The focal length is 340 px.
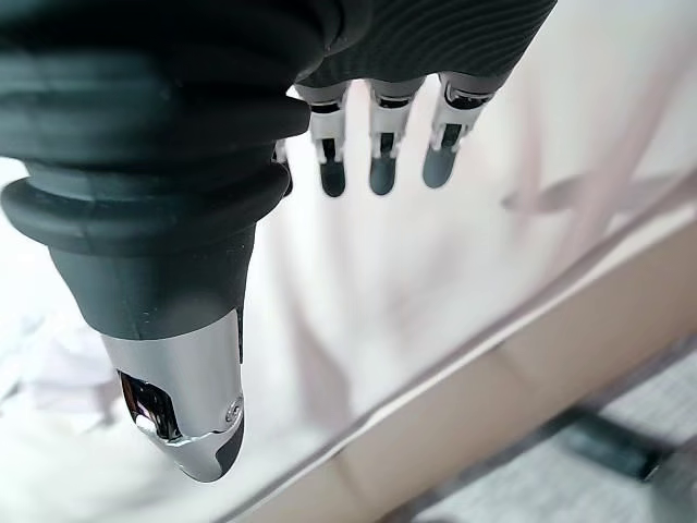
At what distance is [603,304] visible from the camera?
307 millimetres

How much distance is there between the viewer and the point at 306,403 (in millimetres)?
302

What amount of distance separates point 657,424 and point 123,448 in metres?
0.61

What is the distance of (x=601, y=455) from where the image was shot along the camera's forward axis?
442 mm

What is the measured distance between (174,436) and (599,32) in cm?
30.1

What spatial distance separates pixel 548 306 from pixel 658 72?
188 millimetres

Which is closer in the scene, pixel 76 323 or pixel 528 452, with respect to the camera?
pixel 76 323

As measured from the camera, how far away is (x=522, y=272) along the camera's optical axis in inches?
10.47

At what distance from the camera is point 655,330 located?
11.90 inches

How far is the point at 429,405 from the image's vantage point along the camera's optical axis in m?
0.35

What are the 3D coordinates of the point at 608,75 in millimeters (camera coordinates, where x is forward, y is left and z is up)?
(212, -171, 126)

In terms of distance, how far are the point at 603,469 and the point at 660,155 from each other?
411mm

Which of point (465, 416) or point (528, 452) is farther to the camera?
point (528, 452)

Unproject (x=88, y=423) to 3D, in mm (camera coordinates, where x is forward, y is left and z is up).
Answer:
(296, 210, -125)

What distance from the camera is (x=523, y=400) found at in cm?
33.2

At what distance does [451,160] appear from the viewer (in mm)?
146

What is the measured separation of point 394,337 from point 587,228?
170 mm

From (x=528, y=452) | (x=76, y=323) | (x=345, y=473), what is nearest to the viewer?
(x=76, y=323)

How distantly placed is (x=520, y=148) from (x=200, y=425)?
0.801 ft

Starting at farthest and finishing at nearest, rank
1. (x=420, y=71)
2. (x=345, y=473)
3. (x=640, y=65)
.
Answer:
(x=345, y=473) → (x=640, y=65) → (x=420, y=71)

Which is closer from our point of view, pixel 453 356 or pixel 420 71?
pixel 420 71

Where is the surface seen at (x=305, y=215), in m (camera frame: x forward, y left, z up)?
(0.248, 0.020, 0.045)

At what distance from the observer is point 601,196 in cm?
25.0
